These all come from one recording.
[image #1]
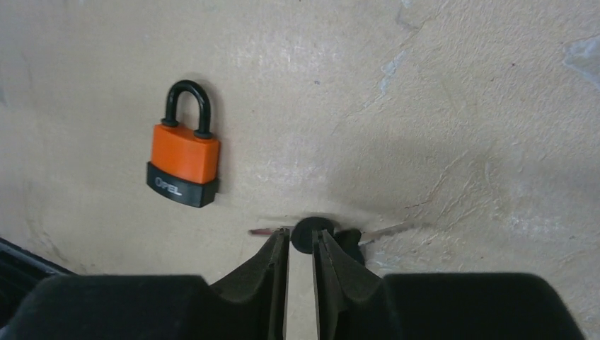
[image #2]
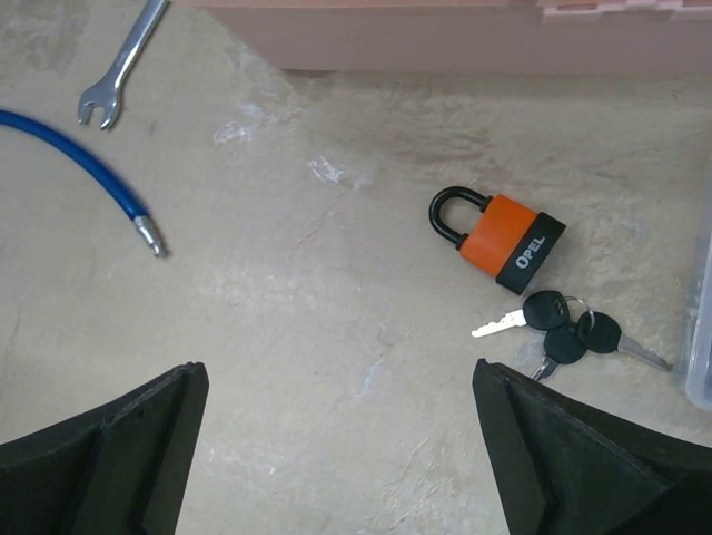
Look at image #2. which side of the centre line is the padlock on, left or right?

right

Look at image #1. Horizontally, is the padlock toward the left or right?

left

